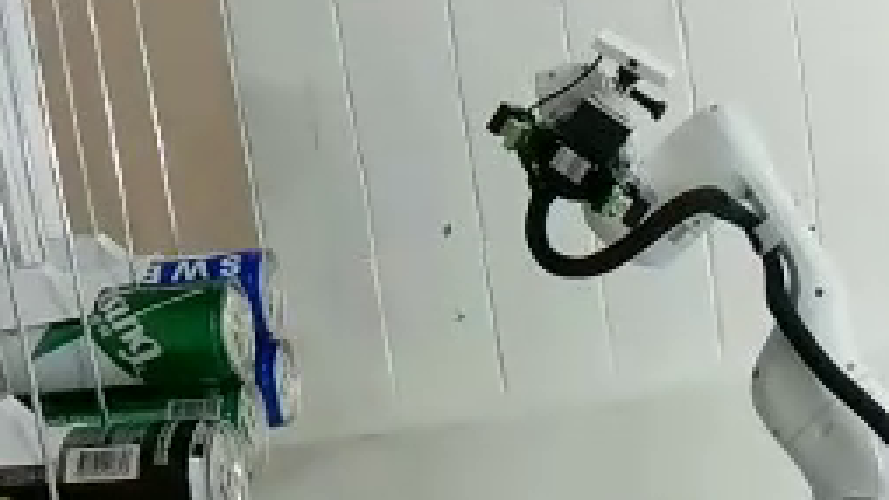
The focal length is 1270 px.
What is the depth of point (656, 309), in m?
2.052
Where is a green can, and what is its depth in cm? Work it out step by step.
Position in the image: (180, 340)
Endpoints: (122, 288), (122, 386)
Apparent span = 386 - 288 = 98 px
Physical span ≈ 4.9 cm
Depth = focal length * physical span / apparent span = 1270 * 4.9 / 98 = 63.5 cm
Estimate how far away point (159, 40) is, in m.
1.014
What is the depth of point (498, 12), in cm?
204.8
